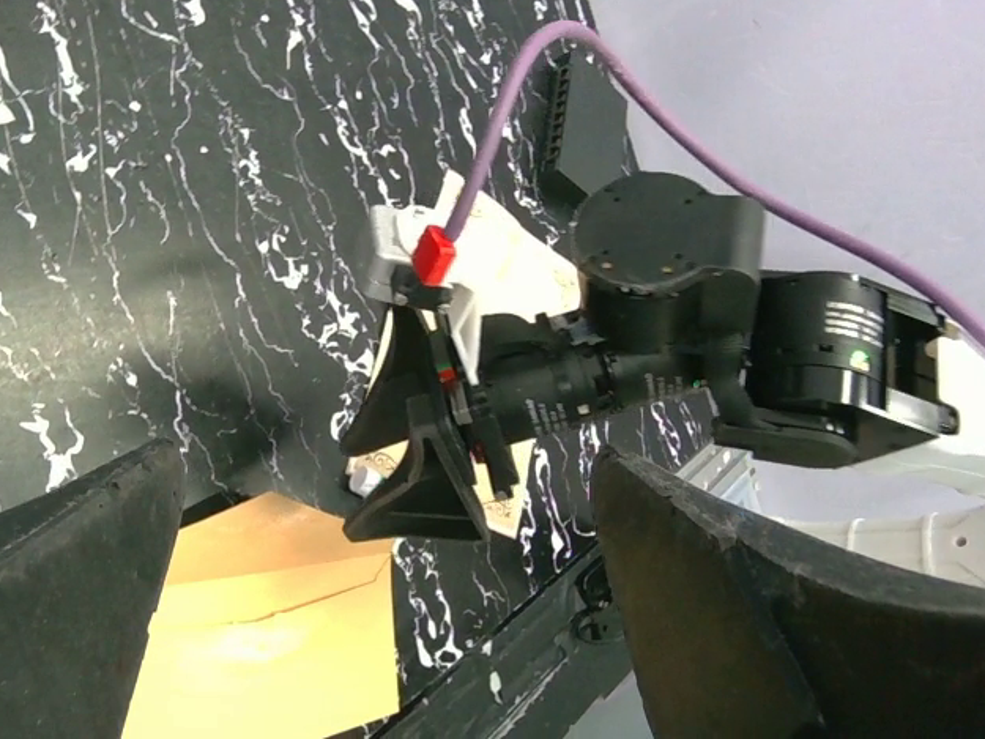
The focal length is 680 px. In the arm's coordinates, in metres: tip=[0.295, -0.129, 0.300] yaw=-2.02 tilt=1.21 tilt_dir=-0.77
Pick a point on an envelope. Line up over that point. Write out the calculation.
Envelope: pixel (270, 661)
Spot straight below the gripper: (46, 486)
Gap right in the image ≈ 0.140 m
Gap up in the image ≈ -0.104 m
Image right, in the arm's axes = (cos(yaw), sin(yaw)) = (cos(-2.02), sin(-2.02)) = (-0.434, -0.901)
Image up, in the arm's axes = (-sin(yaw), cos(yaw)) = (0.901, -0.434)
Move = gap right × image right + gap up × image up = 0.140 × (-0.434, -0.901) + (-0.104) × (0.901, -0.434) = (-0.154, -0.081) m
Goal = tip + move = (0.295, -0.129) + (-0.154, -0.081) = (0.141, -0.210) m
Length of the move = √((-0.154)² + (-0.081)²) = 0.174 m
Lined up to begin with (within 0.02 m)? 0.174 ≥ 0.02, so no
